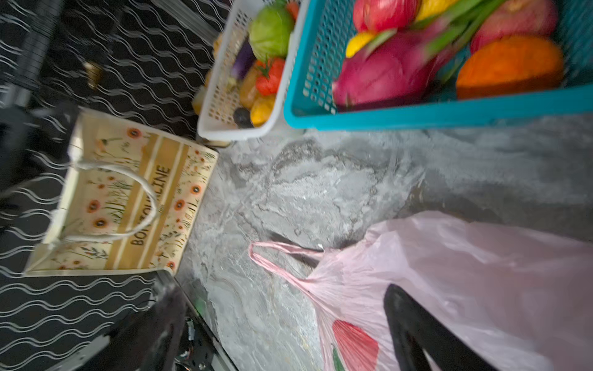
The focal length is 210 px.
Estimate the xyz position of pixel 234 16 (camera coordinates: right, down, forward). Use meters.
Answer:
(-0.117, -0.353, 0.479)

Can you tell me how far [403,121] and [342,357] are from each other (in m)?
0.221

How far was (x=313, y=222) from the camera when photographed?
0.327 metres

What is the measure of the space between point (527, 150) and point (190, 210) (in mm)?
651

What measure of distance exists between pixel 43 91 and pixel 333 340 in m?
0.734

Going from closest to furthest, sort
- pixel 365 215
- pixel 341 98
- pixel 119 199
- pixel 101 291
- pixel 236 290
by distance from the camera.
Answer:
pixel 341 98 → pixel 365 215 → pixel 236 290 → pixel 119 199 → pixel 101 291

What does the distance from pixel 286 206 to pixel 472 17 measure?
312 mm

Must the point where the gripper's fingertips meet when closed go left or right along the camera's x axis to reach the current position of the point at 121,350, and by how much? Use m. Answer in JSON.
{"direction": "left", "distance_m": 0.048}

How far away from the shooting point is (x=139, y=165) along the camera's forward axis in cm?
48.9

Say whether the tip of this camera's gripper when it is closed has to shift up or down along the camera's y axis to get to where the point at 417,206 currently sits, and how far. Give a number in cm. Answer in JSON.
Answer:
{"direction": "up", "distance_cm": 2.2}

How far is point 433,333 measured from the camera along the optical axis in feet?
0.217

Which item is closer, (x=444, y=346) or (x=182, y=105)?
(x=444, y=346)

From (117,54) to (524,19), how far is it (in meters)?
0.781

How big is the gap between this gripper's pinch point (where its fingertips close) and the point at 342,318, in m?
0.178

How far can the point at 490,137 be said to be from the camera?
0.678ft

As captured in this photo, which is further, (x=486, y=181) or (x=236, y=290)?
(x=236, y=290)

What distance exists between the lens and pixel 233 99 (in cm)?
49.1

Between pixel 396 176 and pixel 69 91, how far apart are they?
0.730 m

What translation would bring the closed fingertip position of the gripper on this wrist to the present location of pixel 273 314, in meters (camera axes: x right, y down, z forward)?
(-0.019, 0.156, 0.244)

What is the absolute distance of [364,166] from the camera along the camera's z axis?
0.290 metres

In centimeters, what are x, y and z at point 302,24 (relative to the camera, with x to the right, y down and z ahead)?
(2.3, -20.0, 28.4)

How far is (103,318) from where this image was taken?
23.48 inches

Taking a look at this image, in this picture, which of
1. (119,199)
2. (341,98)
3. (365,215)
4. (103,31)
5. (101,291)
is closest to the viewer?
(341,98)

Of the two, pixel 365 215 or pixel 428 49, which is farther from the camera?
pixel 365 215

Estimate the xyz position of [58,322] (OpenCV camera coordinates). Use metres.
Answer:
(-0.585, 0.346, 0.532)

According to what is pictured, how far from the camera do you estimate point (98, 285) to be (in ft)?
1.907

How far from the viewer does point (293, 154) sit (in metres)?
0.391
